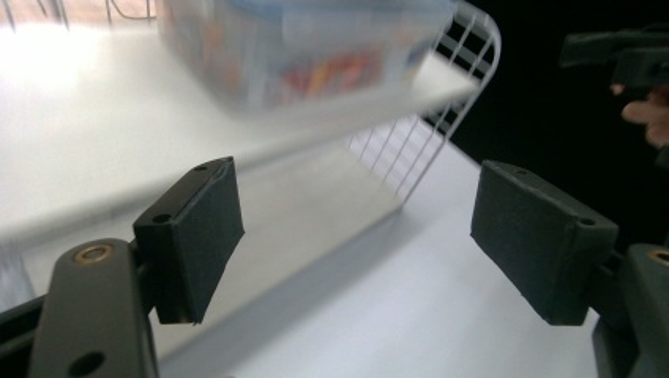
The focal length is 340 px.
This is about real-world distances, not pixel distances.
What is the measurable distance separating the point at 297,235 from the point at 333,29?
0.245m

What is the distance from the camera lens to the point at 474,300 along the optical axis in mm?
416

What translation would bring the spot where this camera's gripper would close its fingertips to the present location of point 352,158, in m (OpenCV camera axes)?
(0.022, -0.041, 0.400)

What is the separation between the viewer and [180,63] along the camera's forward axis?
0.225 metres

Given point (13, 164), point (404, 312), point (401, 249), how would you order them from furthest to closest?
point (401, 249)
point (404, 312)
point (13, 164)

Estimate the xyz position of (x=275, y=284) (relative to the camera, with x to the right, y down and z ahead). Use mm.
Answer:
(-59, 94, 340)

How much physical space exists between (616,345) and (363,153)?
48.8cm

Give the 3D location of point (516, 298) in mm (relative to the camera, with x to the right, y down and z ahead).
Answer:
(235, 141, 439)

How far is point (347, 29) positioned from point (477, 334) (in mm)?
352

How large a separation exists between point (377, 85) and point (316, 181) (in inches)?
8.15

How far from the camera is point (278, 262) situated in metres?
0.356

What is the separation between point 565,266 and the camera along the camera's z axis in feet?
0.253

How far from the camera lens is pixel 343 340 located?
0.334 metres

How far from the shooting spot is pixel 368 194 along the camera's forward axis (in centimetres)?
46.4

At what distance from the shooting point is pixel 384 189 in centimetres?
48.1

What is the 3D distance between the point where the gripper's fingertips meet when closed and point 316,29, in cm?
11.0

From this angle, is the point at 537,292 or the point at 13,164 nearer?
the point at 537,292

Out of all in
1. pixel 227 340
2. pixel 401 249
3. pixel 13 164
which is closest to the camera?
pixel 13 164

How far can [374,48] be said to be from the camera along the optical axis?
22.7 centimetres

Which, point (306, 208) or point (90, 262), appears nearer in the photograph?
point (90, 262)

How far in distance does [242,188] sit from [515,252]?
1.156 ft

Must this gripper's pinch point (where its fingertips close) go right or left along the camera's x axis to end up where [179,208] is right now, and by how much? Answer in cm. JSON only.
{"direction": "left", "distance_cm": 3.9}

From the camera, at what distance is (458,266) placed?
0.446 meters

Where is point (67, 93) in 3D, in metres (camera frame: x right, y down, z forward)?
(-0.140, -0.050, 0.178)

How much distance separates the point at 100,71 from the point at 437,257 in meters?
0.400

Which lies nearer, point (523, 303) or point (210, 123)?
point (210, 123)

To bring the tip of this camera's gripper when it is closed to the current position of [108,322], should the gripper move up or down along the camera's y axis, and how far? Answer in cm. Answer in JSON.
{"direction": "down", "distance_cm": 2.5}
